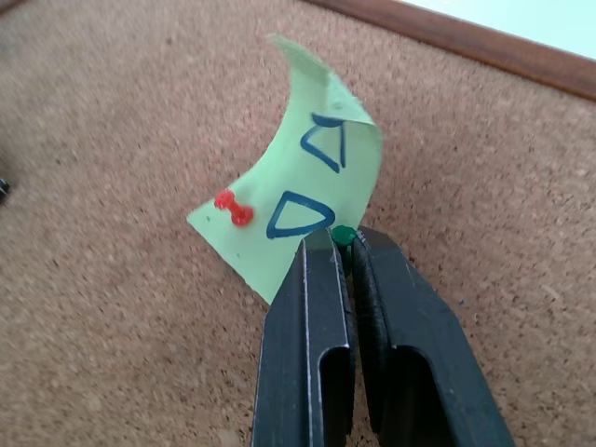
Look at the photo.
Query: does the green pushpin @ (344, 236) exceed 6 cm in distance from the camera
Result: Yes
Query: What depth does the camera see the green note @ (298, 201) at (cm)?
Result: 12 cm
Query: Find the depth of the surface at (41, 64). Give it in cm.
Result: 18 cm
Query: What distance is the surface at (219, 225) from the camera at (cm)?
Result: 12 cm
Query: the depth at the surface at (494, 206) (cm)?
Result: 12 cm
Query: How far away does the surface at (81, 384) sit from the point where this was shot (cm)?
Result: 10 cm
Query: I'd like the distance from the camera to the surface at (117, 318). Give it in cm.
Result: 11 cm
